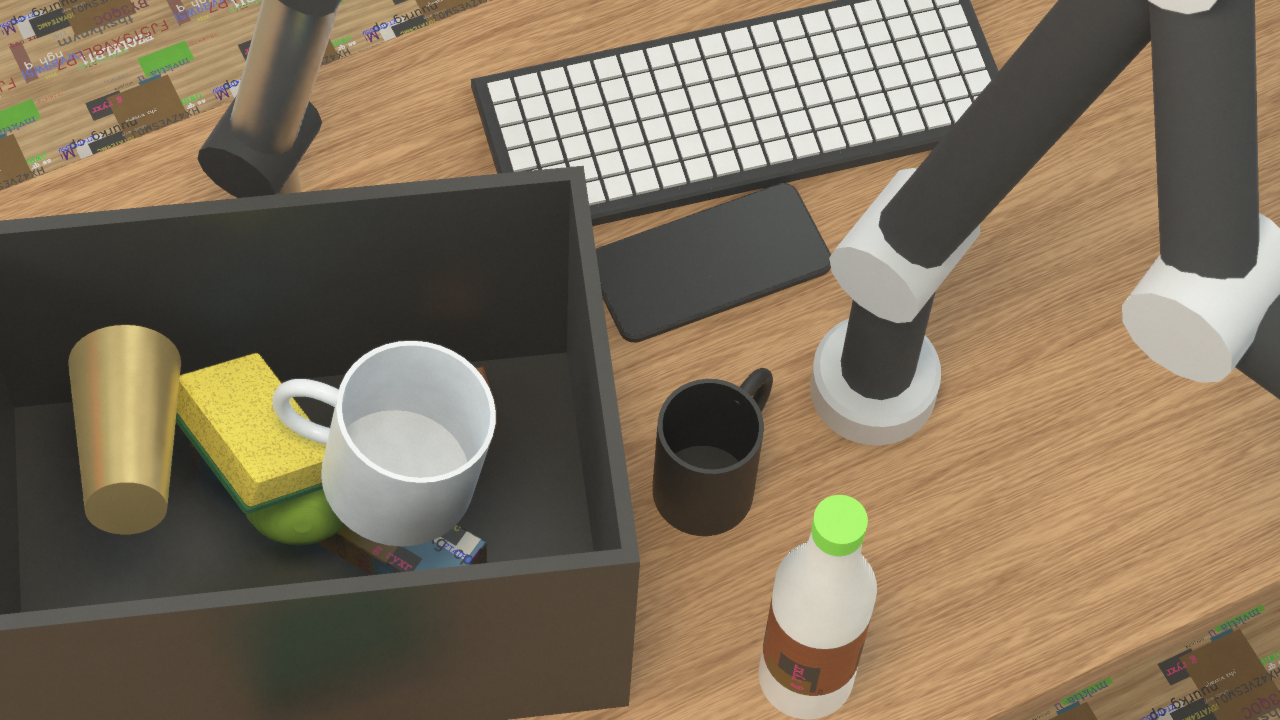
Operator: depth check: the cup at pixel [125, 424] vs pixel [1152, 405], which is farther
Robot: pixel [1152, 405]
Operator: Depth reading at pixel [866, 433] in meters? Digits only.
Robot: 1.86
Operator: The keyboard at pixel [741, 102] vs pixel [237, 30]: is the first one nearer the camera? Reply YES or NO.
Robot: YES
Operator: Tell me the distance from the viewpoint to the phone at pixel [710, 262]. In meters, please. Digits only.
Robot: 1.93
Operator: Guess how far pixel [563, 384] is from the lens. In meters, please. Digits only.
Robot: 1.89
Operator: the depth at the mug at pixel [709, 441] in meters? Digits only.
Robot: 1.86
